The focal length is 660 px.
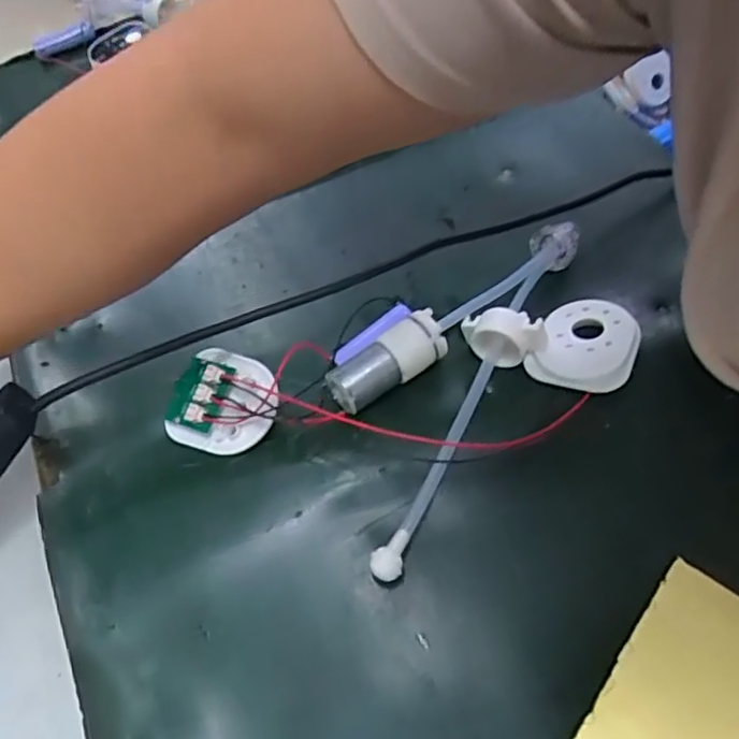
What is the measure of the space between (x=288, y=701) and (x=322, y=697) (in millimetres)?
13

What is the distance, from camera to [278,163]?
0.883ft

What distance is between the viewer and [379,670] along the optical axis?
26.4 cm

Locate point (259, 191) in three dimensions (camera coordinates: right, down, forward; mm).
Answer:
(-47, -76, 280)

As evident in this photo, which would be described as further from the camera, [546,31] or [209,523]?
[209,523]

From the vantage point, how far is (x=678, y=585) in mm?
259

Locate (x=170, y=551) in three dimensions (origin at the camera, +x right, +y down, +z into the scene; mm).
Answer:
(-89, 81, 294)

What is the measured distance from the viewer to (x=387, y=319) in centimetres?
33.8

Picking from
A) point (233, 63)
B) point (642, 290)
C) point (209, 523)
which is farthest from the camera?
point (642, 290)

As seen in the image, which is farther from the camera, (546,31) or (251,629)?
(251,629)

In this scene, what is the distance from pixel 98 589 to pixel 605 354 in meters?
0.252

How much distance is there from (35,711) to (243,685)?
88 mm

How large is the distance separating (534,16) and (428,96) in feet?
0.136

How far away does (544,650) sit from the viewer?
265mm

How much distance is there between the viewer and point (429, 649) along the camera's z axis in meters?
0.267

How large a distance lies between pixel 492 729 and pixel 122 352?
260mm

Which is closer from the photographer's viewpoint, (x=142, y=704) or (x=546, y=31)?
(x=546, y=31)

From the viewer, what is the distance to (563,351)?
320 millimetres

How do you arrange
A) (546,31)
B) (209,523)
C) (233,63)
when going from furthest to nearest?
(209,523) > (233,63) > (546,31)

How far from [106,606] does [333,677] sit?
10.1cm

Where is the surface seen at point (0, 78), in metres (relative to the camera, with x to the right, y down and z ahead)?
(-0.298, -0.235, 0.531)

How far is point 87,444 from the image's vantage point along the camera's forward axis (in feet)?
1.073

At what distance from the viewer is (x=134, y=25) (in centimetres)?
54.2
